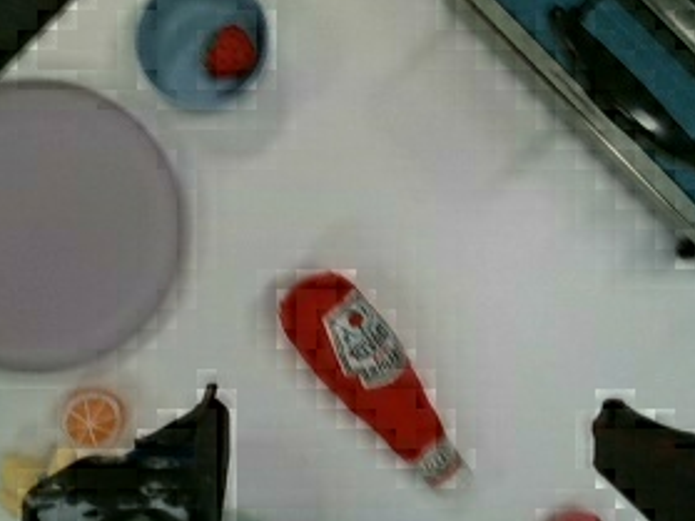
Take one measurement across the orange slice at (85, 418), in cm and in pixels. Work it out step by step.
Physical size ≈ 4.8 cm
Edge pixels: (63, 418), (123, 418)
Size in pixels = 123 - 63 = 60 px
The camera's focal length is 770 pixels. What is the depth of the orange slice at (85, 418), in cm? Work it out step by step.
Distance from the camera = focal length * physical size / size in pixels = 770 * 4.8 / 60 = 61.6 cm
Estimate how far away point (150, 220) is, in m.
0.63
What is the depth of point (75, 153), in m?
0.61
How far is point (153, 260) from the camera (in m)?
0.63
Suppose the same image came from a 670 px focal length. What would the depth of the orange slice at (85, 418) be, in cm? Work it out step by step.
Distance from the camera = focal length * physical size / size in pixels = 670 * 4.8 / 60 = 53.6 cm
